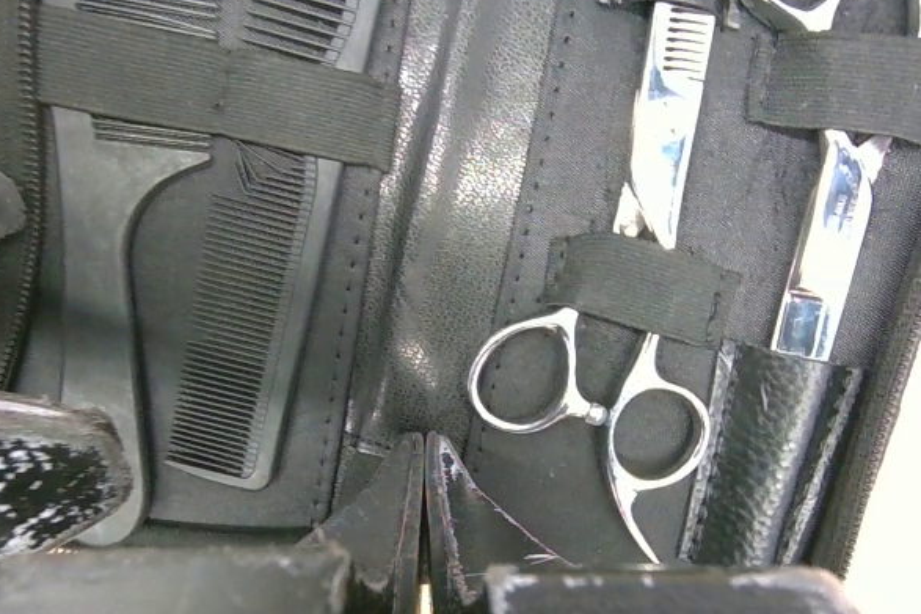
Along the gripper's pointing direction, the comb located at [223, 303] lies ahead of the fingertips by 2cm.
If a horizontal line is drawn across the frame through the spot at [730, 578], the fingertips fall above it.
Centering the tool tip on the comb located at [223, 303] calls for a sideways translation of 5cm left.
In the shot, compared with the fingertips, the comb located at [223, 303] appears higher.
